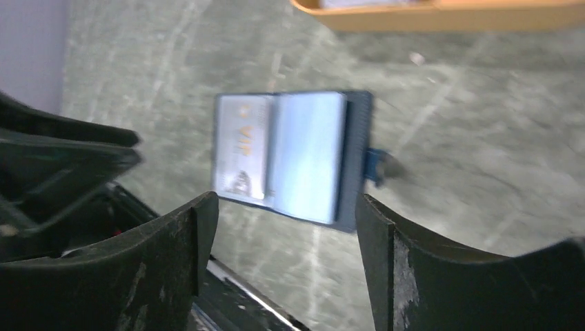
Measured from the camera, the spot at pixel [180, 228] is 103 millimeters away.
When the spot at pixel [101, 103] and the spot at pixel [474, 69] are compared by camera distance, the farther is the spot at pixel [101, 103].
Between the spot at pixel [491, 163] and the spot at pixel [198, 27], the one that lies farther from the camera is the spot at pixel [198, 27].
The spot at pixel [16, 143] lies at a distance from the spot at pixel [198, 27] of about 204 millimeters.
